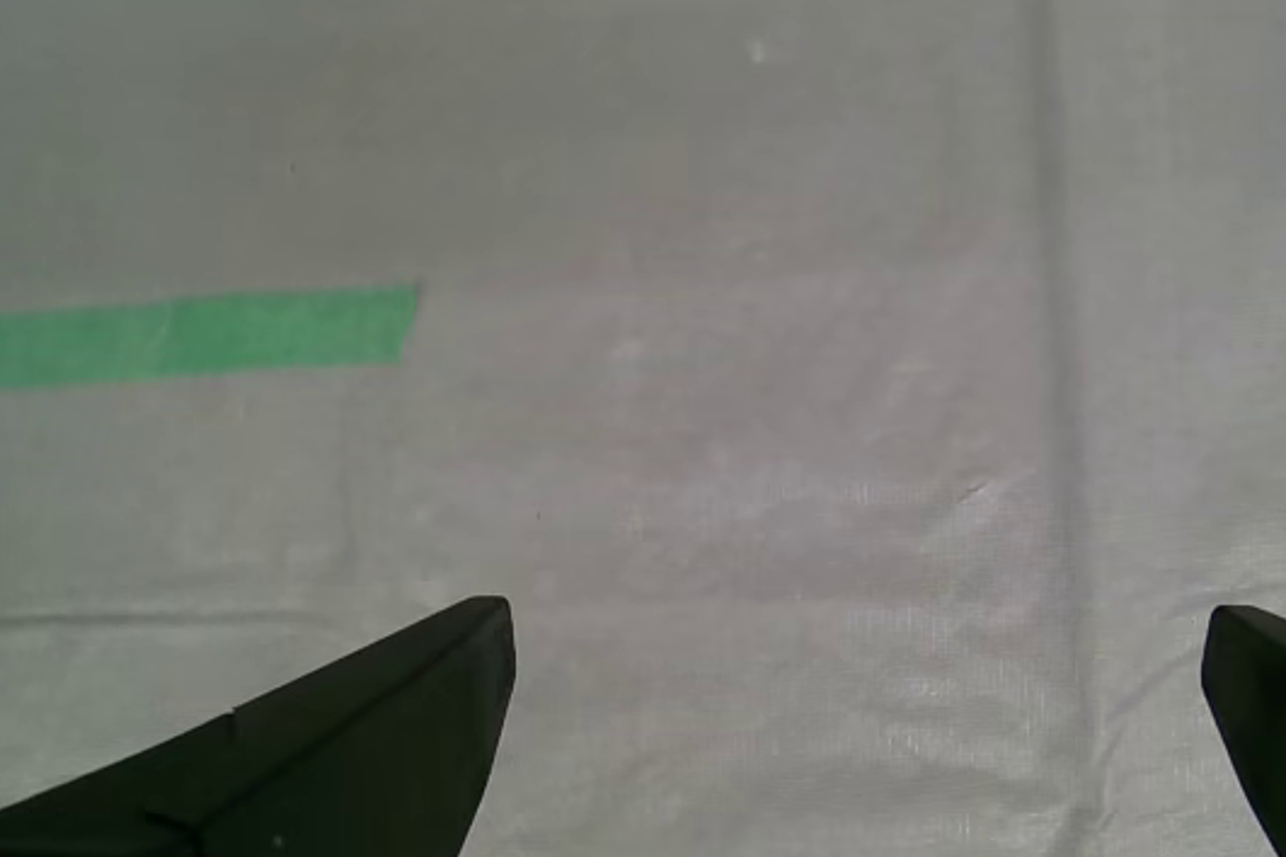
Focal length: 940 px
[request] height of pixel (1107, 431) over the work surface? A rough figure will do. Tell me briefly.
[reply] Its height is 0 cm.
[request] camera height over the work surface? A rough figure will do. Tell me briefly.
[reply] The camera is at 24 cm.
